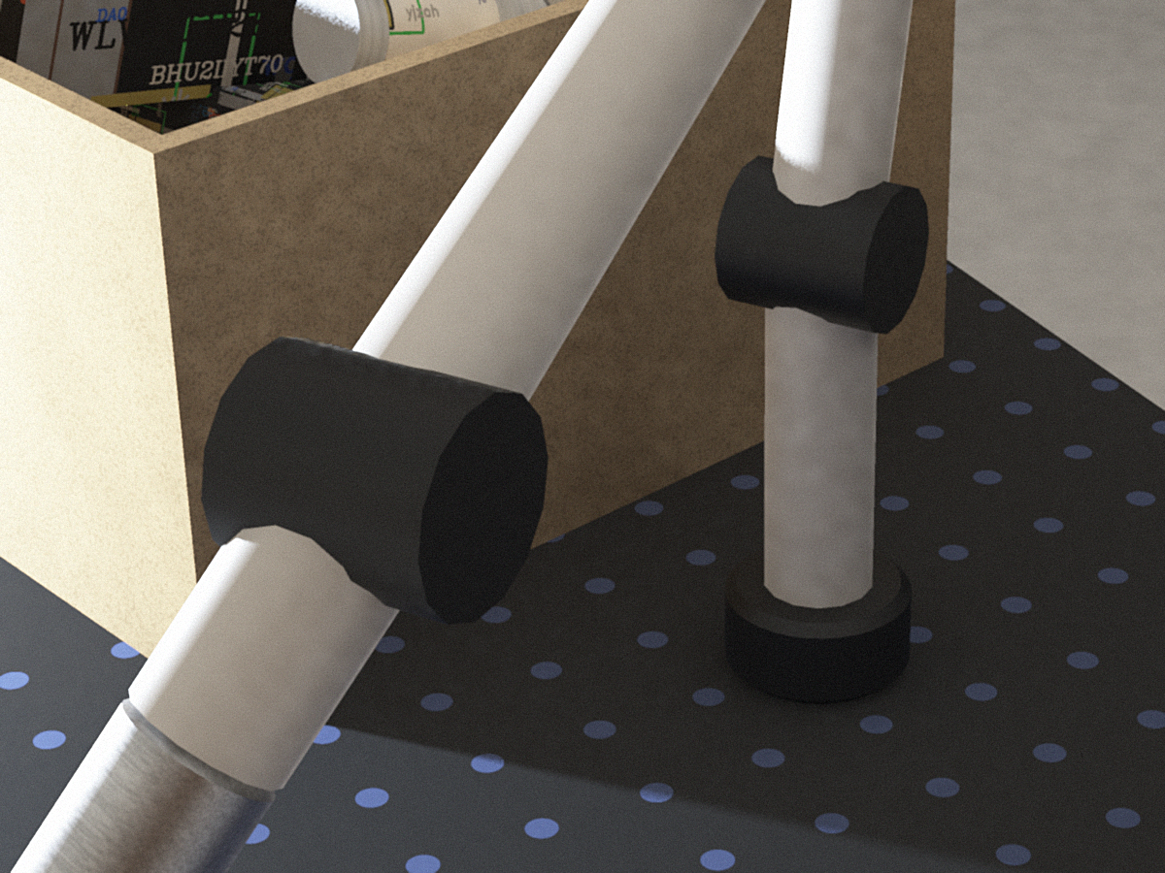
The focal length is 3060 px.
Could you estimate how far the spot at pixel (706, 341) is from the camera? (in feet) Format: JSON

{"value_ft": 4.1}

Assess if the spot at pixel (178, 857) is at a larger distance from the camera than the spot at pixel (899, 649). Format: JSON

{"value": false}

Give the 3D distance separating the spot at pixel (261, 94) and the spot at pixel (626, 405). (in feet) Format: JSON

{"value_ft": 0.8}

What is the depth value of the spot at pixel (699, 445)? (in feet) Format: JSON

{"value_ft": 4.2}

